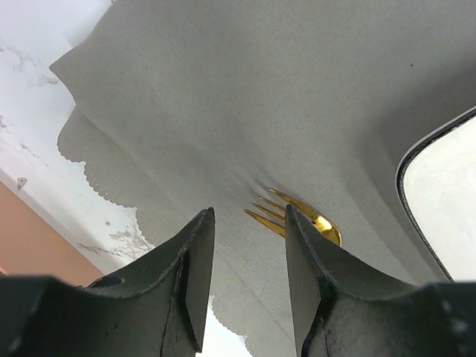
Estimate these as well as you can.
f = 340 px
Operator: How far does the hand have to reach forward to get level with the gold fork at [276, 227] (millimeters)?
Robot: 15 millimeters ahead.
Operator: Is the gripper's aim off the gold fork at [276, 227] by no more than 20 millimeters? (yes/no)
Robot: no
